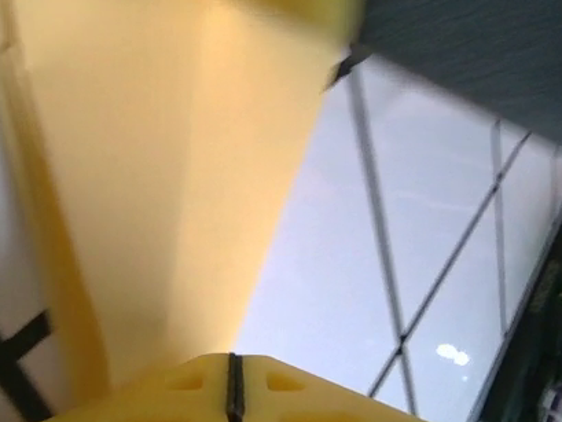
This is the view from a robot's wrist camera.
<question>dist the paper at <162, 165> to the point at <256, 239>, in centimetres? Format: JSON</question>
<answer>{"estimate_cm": 3.1}</answer>
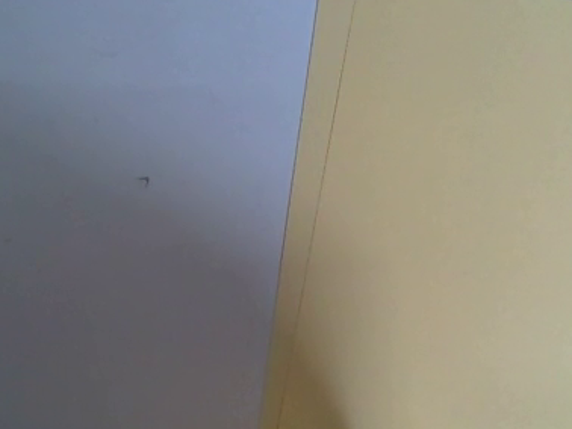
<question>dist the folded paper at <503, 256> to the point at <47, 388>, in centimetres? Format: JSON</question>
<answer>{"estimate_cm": 7.7}</answer>
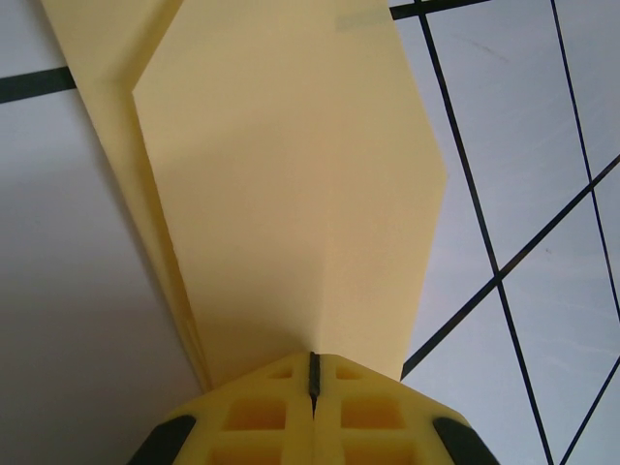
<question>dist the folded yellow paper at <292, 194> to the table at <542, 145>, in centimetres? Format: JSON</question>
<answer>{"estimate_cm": 13.5}</answer>
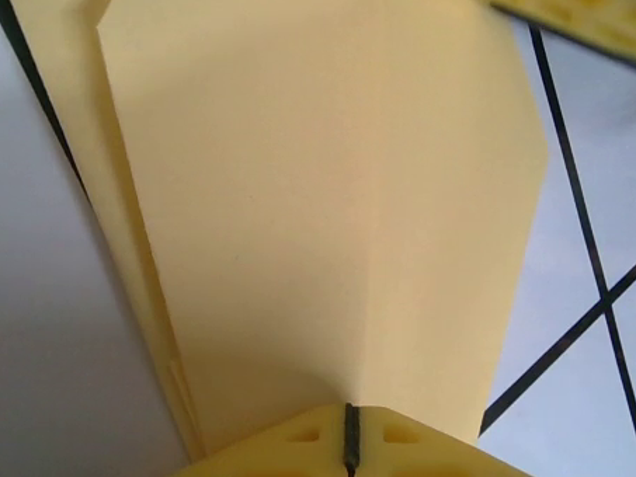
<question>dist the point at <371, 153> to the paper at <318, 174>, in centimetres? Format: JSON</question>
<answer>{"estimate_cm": 1.2}</answer>
